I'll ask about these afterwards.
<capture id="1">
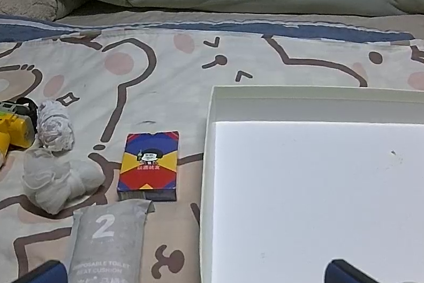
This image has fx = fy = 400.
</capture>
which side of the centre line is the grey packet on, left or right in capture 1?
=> Left.
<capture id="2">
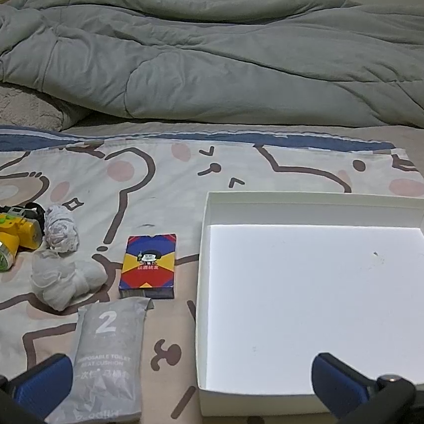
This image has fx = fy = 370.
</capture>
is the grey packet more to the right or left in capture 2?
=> Left.
